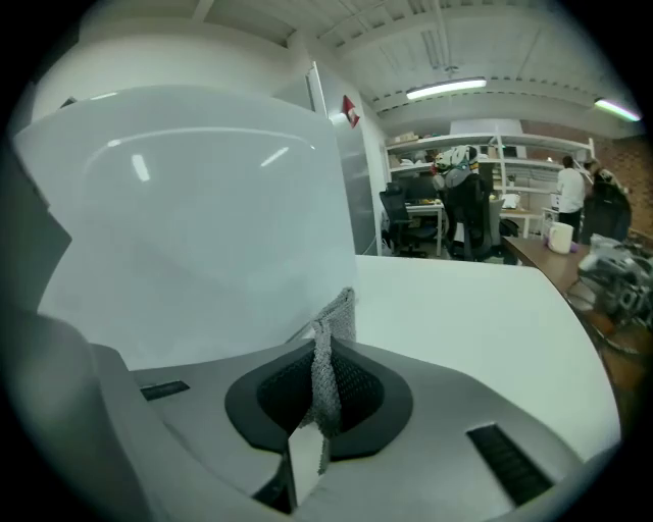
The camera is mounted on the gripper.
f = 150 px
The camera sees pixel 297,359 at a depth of 74 millimeters.
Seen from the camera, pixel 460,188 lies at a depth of 916 millimeters.
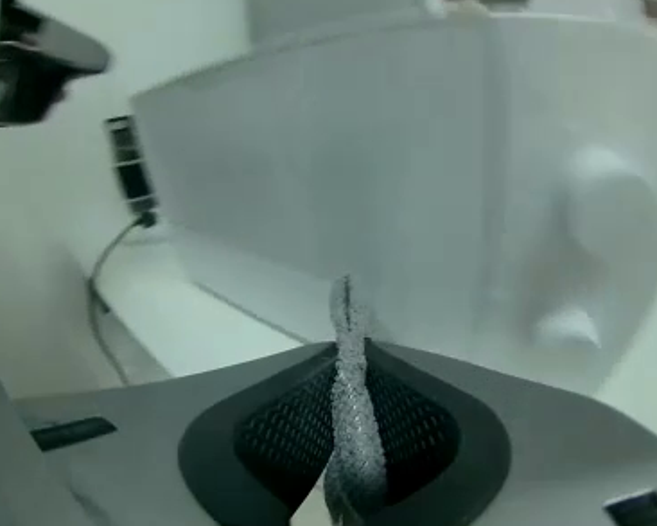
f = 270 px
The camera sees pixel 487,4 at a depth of 2305 millimeters.
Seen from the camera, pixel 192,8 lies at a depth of 558 millimeters.
